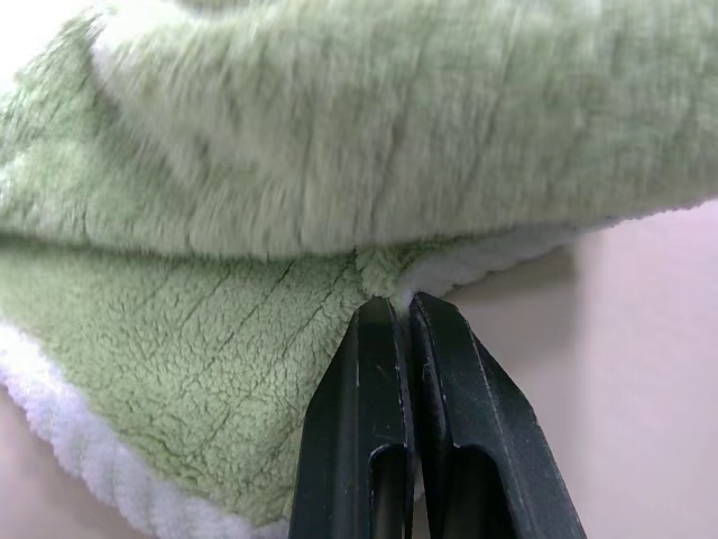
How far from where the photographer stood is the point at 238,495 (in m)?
0.080

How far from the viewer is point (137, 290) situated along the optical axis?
0.098 meters

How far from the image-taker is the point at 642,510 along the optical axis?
3.28 inches

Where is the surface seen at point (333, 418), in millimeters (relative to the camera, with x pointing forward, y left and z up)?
(63, 3, -21)

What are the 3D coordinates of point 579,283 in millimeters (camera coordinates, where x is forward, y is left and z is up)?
(101, -51, -3)

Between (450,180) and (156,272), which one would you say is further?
(156,272)

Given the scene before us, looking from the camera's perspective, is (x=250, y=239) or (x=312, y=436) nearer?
(x=312, y=436)

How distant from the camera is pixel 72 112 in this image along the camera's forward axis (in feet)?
0.296

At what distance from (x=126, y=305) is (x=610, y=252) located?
112 millimetres

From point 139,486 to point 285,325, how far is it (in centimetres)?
4.1

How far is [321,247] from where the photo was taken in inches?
3.34

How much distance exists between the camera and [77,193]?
9.1cm

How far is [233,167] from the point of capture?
2.93 inches

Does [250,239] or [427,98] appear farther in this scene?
[250,239]

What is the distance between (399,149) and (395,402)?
36mm

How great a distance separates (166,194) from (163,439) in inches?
1.84

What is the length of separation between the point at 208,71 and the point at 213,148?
0.046 feet

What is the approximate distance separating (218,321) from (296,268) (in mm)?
20

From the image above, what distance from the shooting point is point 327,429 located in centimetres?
6.2

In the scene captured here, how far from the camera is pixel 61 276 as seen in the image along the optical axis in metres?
0.103

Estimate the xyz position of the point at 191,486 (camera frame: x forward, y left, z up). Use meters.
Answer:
(0.081, 0.031, -0.040)
